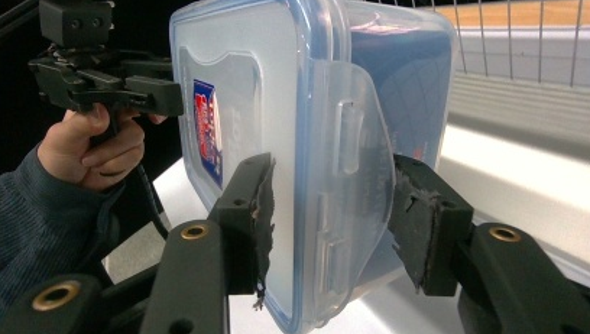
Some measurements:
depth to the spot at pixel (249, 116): 14.0 centimetres.
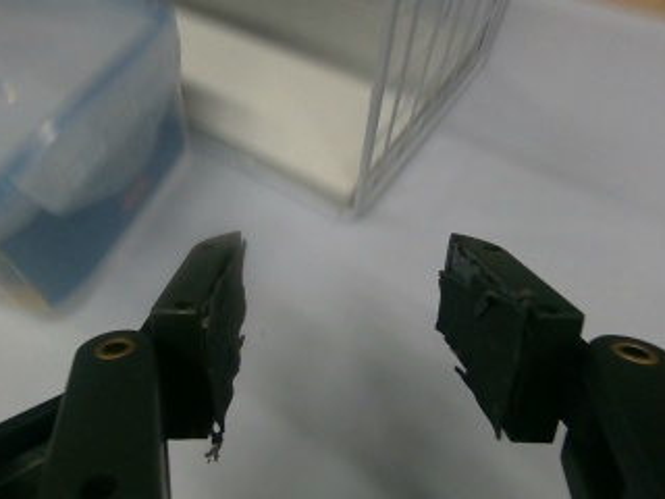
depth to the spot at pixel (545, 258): 20.0 centimetres.
